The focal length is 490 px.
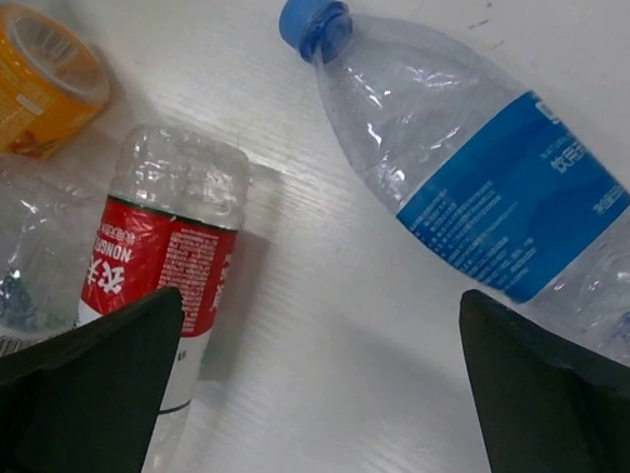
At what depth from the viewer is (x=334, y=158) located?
0.848 feet

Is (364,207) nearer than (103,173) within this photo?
Yes

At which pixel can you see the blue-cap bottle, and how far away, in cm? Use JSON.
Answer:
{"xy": [500, 178], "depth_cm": 19.3}

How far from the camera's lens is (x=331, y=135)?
259 millimetres

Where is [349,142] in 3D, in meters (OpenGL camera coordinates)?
(0.016, 0.043, -0.224)

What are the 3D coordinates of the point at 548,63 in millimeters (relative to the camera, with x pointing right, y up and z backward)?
(115, 85, -235)

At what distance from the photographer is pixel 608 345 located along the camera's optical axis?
18.3 centimetres

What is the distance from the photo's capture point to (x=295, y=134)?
0.26 m

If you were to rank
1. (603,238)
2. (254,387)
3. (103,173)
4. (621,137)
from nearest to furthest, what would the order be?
(603,238) < (621,137) < (254,387) < (103,173)

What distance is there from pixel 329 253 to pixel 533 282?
106 millimetres

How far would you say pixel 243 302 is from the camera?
0.27 m

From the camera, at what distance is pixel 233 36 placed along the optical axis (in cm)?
27.4

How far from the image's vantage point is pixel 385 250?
25.0cm

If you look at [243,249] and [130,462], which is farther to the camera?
[243,249]

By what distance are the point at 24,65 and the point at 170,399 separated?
171mm

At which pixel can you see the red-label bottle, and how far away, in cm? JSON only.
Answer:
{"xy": [171, 253], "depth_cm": 21.4}

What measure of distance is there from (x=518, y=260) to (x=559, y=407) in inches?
4.45

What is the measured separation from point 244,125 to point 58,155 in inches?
4.58

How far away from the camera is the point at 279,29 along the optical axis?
24.6 cm
